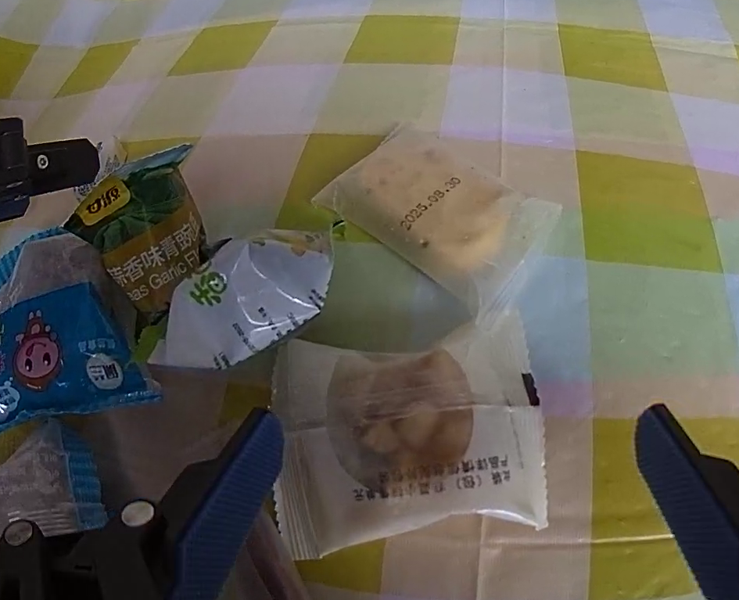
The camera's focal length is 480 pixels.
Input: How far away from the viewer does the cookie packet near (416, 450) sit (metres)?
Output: I'd say 0.113 m.
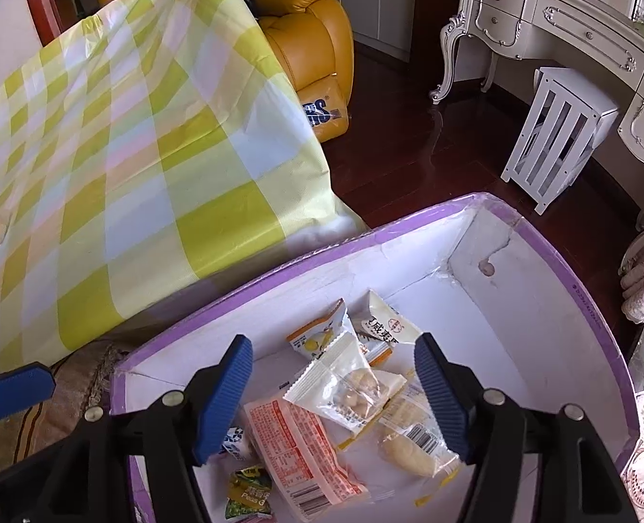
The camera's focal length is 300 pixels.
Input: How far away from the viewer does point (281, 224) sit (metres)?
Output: I'd say 0.165 m.
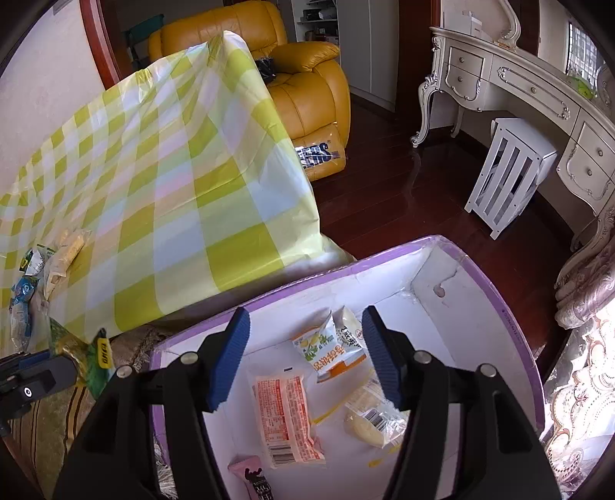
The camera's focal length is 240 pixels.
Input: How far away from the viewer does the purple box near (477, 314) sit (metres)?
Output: I'd say 0.187 m.
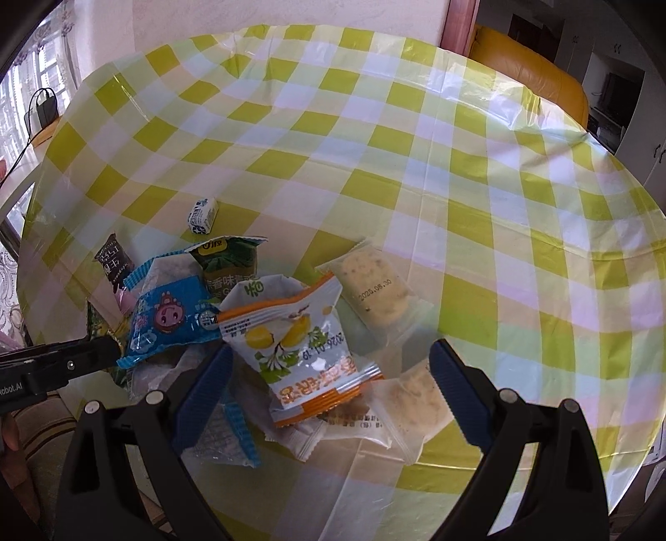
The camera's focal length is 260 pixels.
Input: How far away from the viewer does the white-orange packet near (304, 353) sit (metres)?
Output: I'd say 0.101 m.
